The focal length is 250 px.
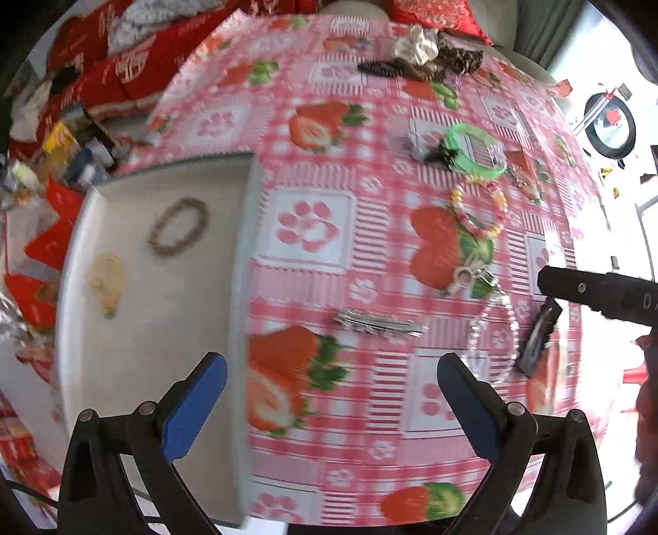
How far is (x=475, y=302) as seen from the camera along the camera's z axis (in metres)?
0.190

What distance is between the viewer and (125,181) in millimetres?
182

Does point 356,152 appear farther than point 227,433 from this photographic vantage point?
Yes

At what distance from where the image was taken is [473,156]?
229 mm

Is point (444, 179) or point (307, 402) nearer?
point (307, 402)

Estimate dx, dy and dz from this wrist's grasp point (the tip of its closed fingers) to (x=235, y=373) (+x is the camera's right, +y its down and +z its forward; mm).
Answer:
(-60, 23, 14)

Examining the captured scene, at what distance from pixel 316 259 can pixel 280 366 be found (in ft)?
0.280

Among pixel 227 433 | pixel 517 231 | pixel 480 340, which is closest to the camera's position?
pixel 227 433

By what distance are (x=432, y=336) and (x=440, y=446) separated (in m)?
0.096

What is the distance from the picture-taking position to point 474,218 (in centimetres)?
20.9

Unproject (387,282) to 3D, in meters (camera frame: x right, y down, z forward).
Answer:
(0.043, 0.001, 0.192)

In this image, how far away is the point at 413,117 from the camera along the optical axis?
0.779 ft

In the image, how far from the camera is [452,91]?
261mm

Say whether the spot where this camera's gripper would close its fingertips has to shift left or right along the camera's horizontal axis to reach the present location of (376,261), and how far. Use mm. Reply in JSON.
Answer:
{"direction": "right", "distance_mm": 35}

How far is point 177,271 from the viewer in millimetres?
184

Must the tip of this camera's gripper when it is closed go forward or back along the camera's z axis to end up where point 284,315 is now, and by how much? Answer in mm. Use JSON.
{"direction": "forward", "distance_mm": 53}

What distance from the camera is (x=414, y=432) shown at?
0.167 metres

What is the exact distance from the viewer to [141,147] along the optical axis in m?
0.229

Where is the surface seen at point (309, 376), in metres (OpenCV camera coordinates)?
(-0.017, 0.069, 0.175)

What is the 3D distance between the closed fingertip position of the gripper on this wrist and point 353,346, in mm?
54

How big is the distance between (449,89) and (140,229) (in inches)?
16.96

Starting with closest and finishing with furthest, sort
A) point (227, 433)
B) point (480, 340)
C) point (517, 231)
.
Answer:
point (227, 433) → point (480, 340) → point (517, 231)

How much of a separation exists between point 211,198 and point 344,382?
0.621 ft

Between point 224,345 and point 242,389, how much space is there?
0.036 m

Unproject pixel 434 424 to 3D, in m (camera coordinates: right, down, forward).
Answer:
(0.082, 0.115, 0.168)

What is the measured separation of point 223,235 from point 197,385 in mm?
141

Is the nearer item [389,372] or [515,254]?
[389,372]
